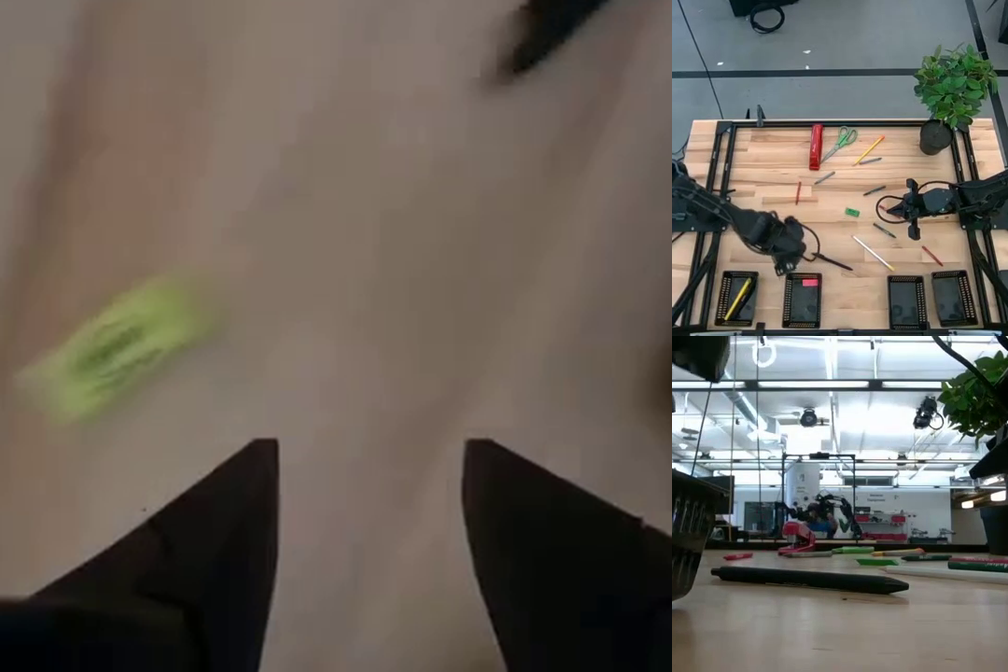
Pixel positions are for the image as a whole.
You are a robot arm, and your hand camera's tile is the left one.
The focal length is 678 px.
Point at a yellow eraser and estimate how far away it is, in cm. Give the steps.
Pixel: (115, 351)
Endpoints: (91, 318), (140, 382)
Size in the image = √((140 - 91)² + (382 - 318)²) = 81 px
True size ≈ 2.4 cm
Distance = focal length × true size / size in the image = 678 × 2.4 / 81 = 20.1 cm
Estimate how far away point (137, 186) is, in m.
0.188
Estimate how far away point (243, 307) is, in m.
0.198
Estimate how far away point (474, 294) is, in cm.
19.6
